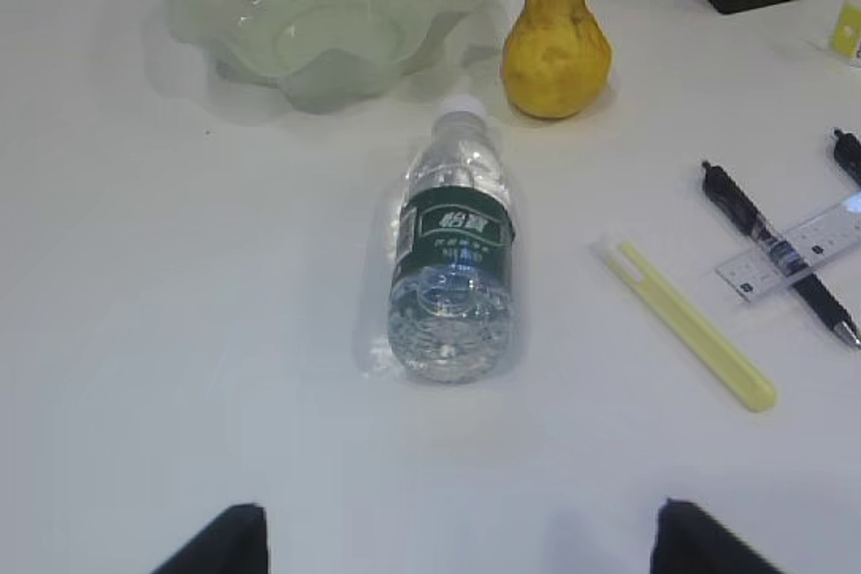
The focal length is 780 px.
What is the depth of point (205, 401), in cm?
39.2
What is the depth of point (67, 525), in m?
0.356
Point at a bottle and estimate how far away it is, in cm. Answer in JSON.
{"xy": [449, 316], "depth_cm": 35.2}
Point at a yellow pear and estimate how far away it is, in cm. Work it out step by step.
Position in the image: (558, 54)
Opposite edges: (503, 59), (611, 59)
Span in pixels = 611 − 503 = 108 px
True span ≈ 6.6 cm
Distance = focal length × true span / span in pixels = 780 × 6.6 / 108 = 47.7 cm
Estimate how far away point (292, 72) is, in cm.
52.8
